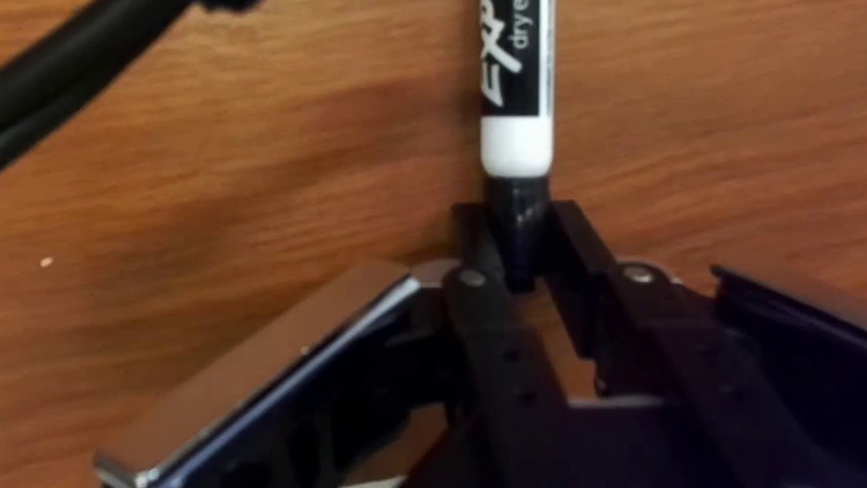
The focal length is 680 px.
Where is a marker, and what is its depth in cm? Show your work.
Pixel: (515, 1)
Endpoints: (481, 63), (553, 63)
Apparent size = 553 - 481 = 72 px
Physical size ≈ 1.6 cm
Depth = focal length × physical size / apparent size = 680 × 1.6 / 72 = 15.1 cm
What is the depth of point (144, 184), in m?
0.17
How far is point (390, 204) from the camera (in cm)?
17.4
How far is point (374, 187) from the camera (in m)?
0.17
